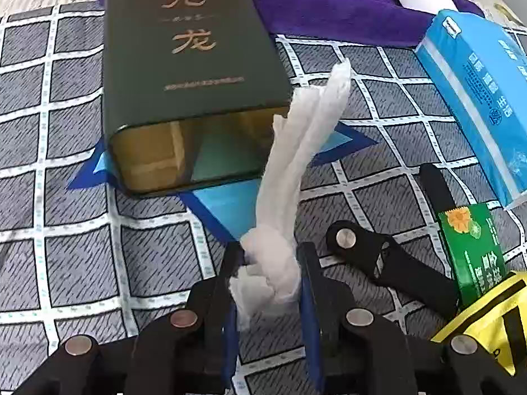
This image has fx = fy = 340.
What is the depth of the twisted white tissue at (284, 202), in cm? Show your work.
Real size ≈ 7.6 cm
Edge pixels: (256, 315), (315, 85)
Size in the image = √((315 - 256)² + (315 - 85)²) = 237 px
Depth = focal length · real size / size in the image = 340 · 7.6 / 237 = 10.9 cm
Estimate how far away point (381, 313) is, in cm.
15.1
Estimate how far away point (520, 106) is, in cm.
18.5
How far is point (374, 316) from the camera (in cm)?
7.7
